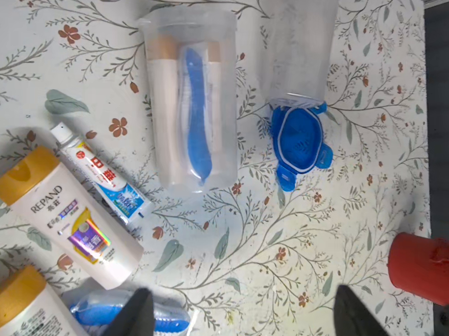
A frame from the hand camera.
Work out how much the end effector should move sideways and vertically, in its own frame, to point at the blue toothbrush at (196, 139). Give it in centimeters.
left 3.5 cm / down 3.6 cm
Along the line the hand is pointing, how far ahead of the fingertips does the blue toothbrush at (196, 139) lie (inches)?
approximately 6.5 in
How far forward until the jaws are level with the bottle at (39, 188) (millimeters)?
approximately 112 mm
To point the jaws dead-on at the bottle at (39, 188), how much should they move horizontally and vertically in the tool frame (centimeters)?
left 14.1 cm / down 4.4 cm
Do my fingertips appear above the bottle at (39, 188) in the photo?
no
